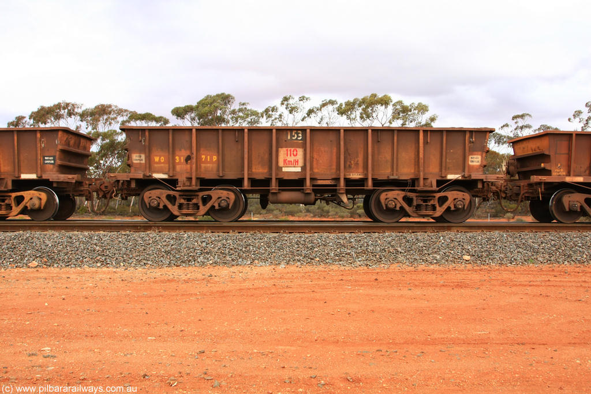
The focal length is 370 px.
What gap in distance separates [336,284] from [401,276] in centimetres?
126

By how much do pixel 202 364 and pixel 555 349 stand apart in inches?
129

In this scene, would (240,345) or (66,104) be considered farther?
(66,104)

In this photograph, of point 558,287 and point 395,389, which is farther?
point 558,287

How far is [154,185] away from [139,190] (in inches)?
26.7

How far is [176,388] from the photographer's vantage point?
276 cm

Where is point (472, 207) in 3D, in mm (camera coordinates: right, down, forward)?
(5151, 319, 10727)

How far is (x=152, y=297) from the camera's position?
4.88 metres

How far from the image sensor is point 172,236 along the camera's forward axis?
8.03 metres

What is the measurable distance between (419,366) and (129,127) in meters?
10.2

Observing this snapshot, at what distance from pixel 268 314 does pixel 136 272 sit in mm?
3073

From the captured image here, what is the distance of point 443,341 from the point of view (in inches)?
143

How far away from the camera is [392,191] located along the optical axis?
35.0ft

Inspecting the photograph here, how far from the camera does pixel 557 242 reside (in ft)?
25.9

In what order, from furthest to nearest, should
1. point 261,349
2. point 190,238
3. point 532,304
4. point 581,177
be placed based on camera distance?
point 581,177 > point 190,238 > point 532,304 > point 261,349

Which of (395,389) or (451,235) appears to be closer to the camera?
(395,389)

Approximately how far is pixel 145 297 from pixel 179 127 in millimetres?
6829

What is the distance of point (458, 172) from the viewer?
10.8m

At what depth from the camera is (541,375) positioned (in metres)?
3.01

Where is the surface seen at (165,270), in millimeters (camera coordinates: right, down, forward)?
(-2239, 1277, 6367)

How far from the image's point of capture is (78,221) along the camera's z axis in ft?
35.7

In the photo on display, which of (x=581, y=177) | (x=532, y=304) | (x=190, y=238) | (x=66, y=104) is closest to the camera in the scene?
(x=532, y=304)

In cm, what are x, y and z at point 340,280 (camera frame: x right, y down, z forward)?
(71, 131, 581)
